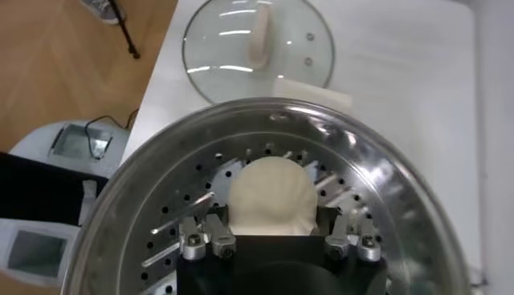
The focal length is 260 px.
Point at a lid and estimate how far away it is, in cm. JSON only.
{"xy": [301, 40], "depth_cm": 50.3}
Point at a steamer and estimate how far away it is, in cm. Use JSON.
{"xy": [385, 200], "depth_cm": 23.7}
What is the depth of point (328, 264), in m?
0.14
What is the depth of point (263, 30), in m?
0.48
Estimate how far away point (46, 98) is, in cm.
122.0
